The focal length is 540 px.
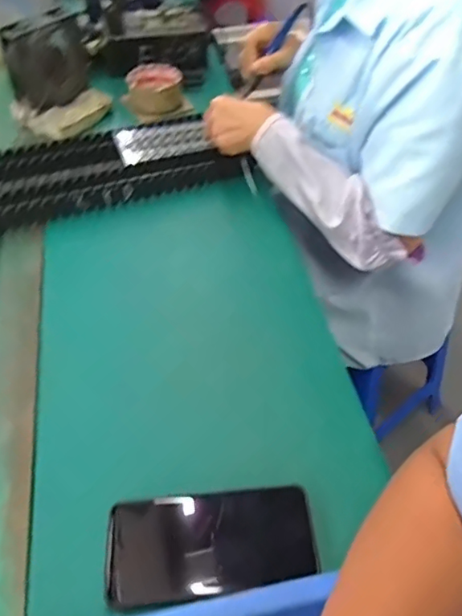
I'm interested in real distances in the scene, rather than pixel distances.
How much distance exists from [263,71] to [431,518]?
2.154 ft

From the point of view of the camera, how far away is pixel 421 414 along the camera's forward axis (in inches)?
49.26

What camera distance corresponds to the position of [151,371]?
52.2cm

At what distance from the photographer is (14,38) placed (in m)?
0.742

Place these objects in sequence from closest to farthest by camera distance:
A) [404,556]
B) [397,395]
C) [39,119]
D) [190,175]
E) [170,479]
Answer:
[404,556] → [170,479] → [190,175] → [39,119] → [397,395]

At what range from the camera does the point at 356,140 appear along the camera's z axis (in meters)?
0.608

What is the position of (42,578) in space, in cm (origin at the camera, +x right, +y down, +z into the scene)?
(-14.4, 20.8, 42.8)

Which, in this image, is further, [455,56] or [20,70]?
[20,70]

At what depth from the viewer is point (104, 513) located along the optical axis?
45.2 cm

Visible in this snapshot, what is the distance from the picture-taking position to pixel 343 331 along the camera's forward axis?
81.7 cm

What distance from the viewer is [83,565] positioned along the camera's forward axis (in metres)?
0.426

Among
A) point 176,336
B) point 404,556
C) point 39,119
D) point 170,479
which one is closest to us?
point 404,556

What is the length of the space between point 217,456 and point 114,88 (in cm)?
67.5

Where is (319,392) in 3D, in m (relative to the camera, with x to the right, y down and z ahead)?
(0.085, 0.081, 0.518)

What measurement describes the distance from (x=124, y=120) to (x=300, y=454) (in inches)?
24.73

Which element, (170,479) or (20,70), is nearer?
(170,479)

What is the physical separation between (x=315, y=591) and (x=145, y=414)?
0.203m

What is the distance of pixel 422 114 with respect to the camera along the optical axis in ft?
1.754

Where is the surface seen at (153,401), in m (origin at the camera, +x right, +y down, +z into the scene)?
(-0.071, 0.086, 0.504)

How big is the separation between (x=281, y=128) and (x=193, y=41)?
0.420 m

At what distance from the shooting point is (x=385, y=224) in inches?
23.20

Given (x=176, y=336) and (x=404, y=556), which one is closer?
(x=404, y=556)

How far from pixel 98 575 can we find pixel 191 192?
49.2cm
